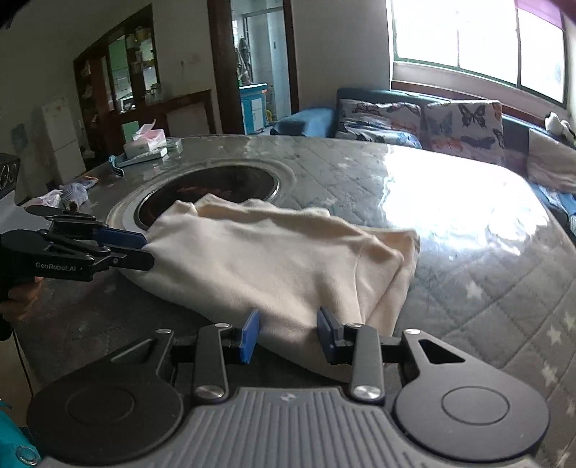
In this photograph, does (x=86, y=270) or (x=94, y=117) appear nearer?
(x=86, y=270)

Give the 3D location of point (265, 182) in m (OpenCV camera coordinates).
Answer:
(-0.036, -0.103, 0.402)

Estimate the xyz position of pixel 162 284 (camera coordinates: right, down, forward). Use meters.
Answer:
(-0.107, 0.029, 0.209)

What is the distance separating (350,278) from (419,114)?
72.80 inches

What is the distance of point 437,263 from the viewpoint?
23.1cm

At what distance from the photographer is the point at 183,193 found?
408 mm

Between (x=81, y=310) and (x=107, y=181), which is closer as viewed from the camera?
(x=81, y=310)

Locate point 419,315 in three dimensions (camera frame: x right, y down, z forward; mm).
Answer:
(102, 51, 186)

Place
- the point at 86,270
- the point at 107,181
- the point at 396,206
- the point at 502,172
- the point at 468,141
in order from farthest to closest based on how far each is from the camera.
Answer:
the point at 468,141 > the point at 107,181 > the point at 502,172 > the point at 396,206 > the point at 86,270

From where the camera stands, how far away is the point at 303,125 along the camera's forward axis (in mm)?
1359

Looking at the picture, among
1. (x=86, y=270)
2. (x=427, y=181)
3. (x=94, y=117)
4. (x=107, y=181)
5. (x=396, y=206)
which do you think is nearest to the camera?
(x=86, y=270)

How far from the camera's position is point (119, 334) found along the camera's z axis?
7.29 inches

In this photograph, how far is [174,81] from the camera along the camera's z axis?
7.378 ft

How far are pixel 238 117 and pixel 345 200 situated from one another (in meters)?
2.61

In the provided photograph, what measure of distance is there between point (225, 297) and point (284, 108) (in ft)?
14.81

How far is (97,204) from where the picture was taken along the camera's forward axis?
0.42 metres

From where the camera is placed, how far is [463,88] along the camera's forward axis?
1741 millimetres

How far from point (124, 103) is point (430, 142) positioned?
411.5 cm

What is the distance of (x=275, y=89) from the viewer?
12.576 feet

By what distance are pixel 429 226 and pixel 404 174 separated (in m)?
0.16

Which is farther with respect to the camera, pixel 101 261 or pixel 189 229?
pixel 189 229

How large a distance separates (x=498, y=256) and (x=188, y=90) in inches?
114.19

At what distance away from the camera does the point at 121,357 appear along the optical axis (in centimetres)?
6.4
